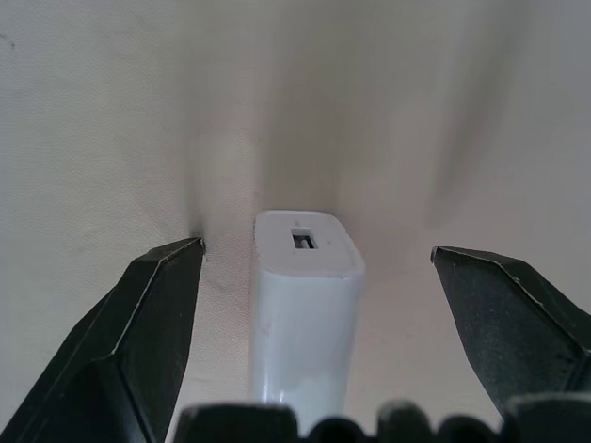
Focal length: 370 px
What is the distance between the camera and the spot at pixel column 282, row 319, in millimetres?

83 mm or so.

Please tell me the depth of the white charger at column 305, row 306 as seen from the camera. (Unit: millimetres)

I'd say 82 mm.

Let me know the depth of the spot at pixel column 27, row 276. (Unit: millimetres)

About 104 mm.

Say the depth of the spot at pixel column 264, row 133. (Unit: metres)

I'd say 0.096 m.

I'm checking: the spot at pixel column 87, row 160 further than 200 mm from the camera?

No.

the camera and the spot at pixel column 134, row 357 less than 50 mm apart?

No.

